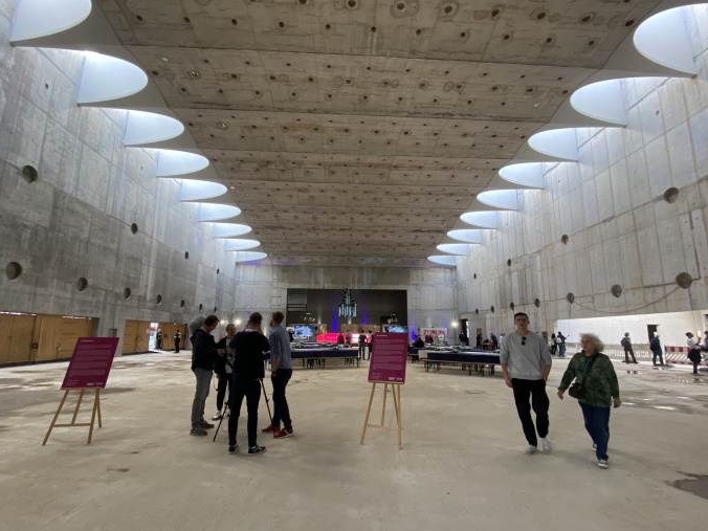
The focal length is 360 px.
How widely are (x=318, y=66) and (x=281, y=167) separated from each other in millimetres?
6109

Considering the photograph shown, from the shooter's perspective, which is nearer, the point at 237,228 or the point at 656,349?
the point at 656,349

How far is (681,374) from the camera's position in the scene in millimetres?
10694

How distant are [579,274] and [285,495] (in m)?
17.1

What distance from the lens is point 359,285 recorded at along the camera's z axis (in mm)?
31804

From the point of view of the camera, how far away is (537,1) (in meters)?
8.00

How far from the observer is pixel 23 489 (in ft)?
9.09

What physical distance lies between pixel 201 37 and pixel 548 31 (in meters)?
8.37

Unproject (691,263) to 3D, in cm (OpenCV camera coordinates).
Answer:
(1046, -4, 1096)

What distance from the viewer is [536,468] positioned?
3.26m

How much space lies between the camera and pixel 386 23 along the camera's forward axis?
8663 millimetres

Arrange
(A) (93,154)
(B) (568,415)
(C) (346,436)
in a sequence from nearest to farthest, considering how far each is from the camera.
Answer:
(C) (346,436)
(B) (568,415)
(A) (93,154)

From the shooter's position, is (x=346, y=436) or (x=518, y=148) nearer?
(x=346, y=436)

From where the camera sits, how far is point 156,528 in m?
2.23

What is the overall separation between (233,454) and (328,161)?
13.1m

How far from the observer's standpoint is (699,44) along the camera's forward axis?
11123 mm

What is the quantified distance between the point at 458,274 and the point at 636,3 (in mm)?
25131

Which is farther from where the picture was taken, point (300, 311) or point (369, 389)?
point (300, 311)

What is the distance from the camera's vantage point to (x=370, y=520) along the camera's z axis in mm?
2324

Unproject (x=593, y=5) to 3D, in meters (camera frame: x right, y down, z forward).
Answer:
(5.27, -5.69, 8.08)

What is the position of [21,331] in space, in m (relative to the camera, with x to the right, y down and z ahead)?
(-11.40, 2.29, 12.26)

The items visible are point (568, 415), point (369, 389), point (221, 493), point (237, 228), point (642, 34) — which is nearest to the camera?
point (221, 493)

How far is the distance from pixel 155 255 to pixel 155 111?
8.98 m
